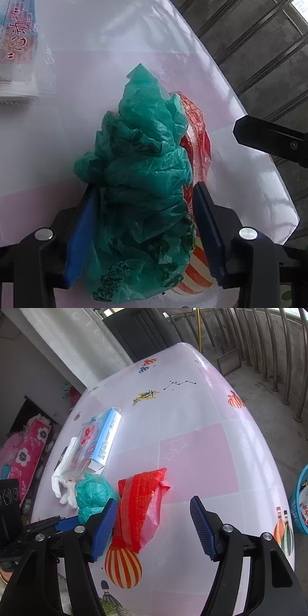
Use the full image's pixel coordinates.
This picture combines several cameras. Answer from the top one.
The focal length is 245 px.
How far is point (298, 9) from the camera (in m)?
0.673
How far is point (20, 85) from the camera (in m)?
0.122
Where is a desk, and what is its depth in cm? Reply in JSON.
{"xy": [107, 28], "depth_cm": 22.7}
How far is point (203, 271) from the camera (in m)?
0.157
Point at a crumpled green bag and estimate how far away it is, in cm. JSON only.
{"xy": [143, 194], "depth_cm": 10.6}
